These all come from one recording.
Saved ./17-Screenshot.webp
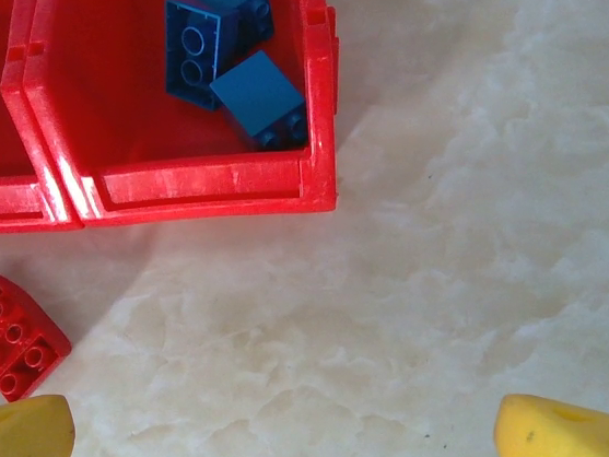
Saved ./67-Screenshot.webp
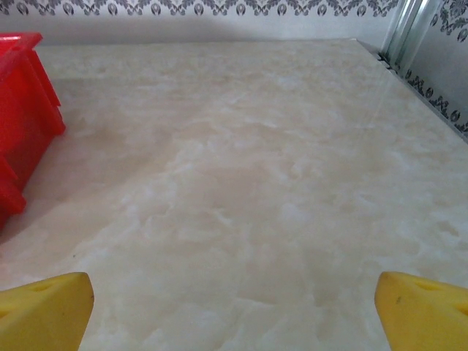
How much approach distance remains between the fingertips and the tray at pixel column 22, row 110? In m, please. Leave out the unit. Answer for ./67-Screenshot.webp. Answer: 0.141
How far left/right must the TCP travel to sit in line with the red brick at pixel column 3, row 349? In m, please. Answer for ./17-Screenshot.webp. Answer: 0.132 left
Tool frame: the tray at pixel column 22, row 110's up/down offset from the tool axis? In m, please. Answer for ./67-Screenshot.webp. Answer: 0.027 up
